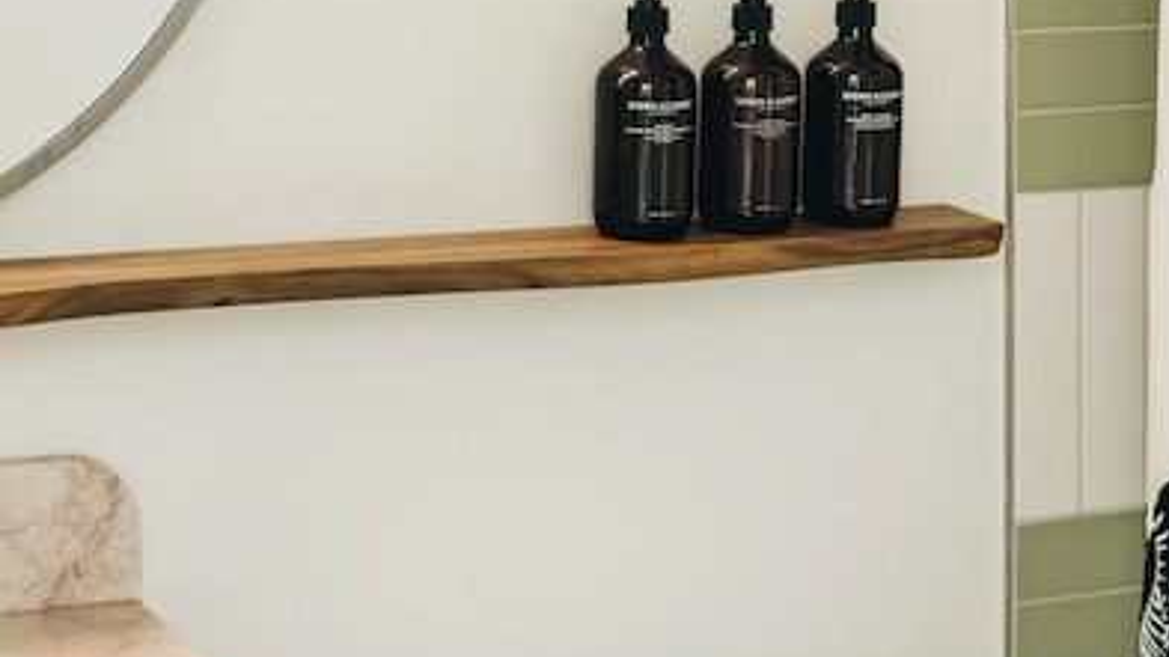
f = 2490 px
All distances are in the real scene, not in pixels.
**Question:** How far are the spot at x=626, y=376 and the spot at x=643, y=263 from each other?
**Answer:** 0.5 ft

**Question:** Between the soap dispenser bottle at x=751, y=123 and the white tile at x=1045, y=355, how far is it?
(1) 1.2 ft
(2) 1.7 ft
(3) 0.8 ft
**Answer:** 1

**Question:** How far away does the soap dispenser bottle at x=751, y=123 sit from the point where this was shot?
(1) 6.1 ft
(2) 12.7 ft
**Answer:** 1

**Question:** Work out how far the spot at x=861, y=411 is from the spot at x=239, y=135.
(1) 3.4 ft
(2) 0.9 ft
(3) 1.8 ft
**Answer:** 3

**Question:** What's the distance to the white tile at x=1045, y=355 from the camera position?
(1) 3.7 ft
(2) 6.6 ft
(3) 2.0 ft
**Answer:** 2

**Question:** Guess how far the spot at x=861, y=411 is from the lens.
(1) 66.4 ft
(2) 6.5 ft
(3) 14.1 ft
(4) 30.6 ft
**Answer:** 2

